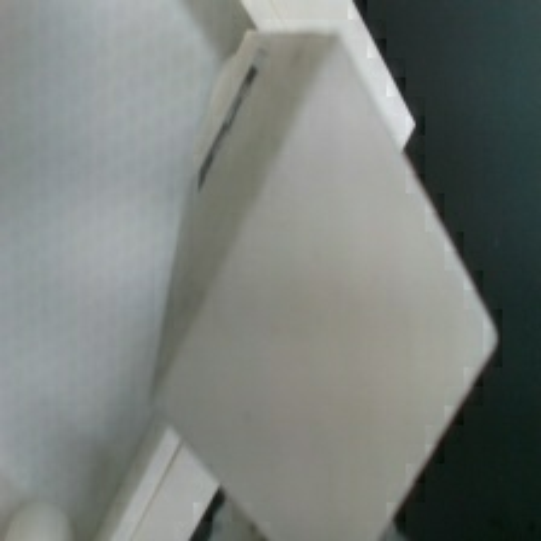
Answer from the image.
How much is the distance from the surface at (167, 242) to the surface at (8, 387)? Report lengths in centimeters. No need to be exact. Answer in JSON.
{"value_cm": 9}
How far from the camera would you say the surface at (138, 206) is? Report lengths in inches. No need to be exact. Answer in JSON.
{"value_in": 7}
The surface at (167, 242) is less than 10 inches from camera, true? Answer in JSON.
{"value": true}
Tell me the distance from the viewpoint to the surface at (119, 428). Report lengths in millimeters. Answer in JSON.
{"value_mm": 191}
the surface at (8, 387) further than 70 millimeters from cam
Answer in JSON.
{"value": true}
